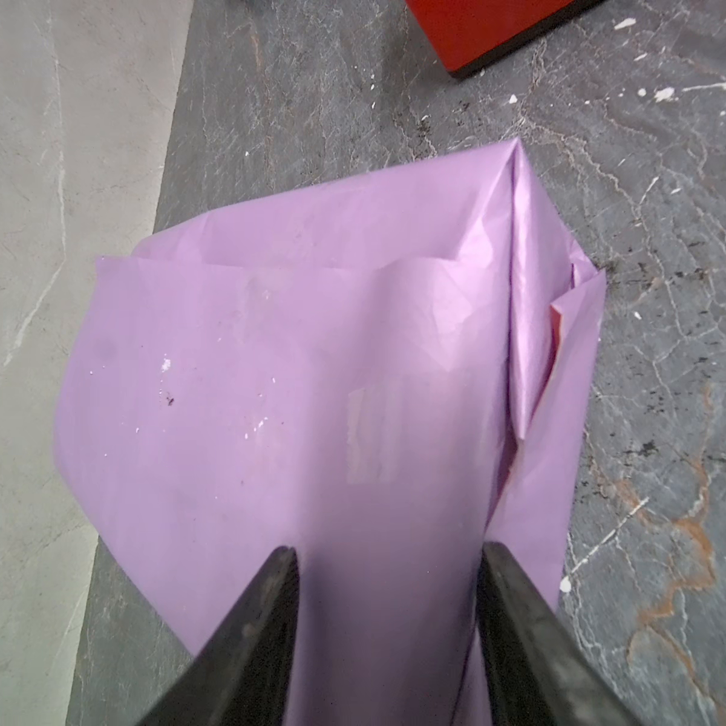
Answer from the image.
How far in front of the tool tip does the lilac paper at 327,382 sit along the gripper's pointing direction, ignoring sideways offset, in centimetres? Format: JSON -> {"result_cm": 2.5}
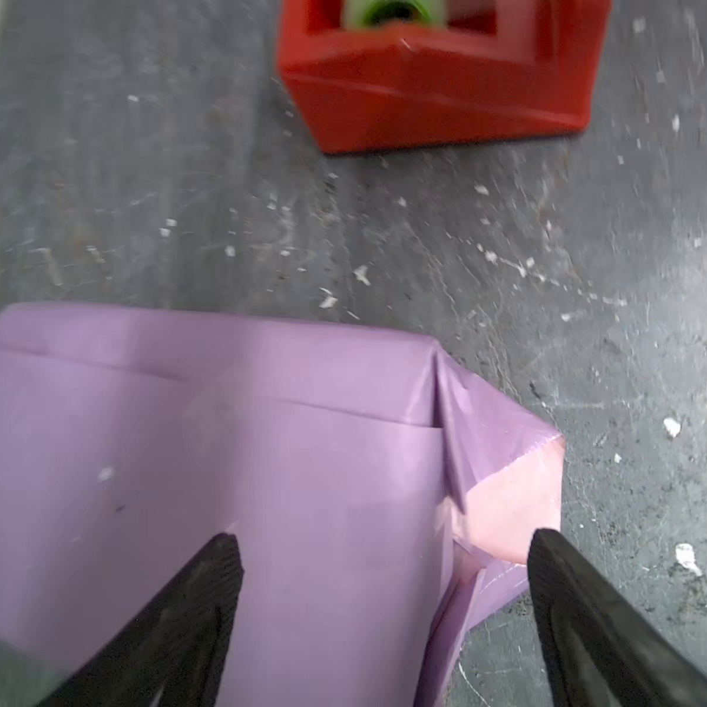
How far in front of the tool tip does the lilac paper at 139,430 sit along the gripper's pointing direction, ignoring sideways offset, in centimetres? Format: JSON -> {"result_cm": 6.0}
